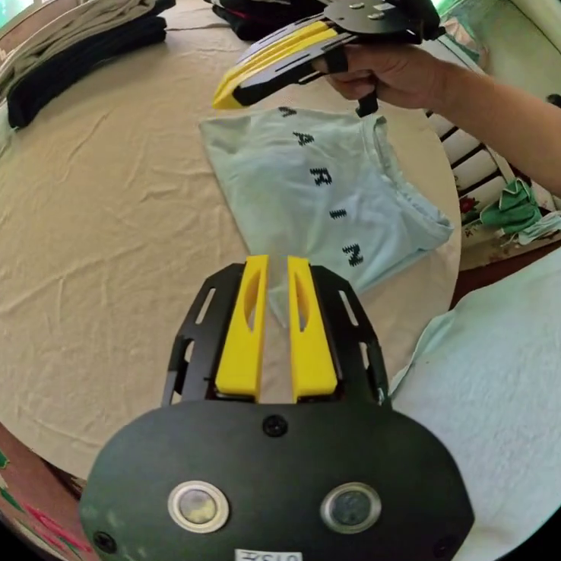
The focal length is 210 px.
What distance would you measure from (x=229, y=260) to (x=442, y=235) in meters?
0.30

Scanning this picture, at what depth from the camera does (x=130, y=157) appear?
181 mm

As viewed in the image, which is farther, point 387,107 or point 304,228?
point 387,107

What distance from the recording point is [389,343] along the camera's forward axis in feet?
0.81

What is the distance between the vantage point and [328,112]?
0.864 ft

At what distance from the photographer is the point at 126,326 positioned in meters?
0.16

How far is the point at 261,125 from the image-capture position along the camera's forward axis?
231 mm

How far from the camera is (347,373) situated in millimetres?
68

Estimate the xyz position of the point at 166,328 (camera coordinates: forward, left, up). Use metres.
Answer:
(0.173, 0.101, -0.045)

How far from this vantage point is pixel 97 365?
144mm

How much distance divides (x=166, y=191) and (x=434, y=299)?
391mm

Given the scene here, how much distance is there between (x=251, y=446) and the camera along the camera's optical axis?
0.04 meters

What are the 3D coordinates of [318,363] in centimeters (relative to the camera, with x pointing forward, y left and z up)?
(7.1, -1.3, -2.9)

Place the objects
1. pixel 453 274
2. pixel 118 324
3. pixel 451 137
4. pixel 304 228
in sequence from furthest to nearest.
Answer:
pixel 451 137, pixel 453 274, pixel 304 228, pixel 118 324

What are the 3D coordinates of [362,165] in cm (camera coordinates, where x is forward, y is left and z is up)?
(26.7, -11.9, 16.4)

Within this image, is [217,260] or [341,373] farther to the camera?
[217,260]

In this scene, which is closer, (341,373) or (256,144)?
(341,373)

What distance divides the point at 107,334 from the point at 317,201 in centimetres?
25.8

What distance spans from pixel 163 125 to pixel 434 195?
0.47 m

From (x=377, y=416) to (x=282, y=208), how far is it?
0.669ft

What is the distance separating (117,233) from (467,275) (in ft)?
4.68

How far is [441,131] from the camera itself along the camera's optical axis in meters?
0.62

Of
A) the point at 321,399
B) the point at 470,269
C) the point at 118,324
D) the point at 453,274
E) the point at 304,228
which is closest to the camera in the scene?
the point at 321,399
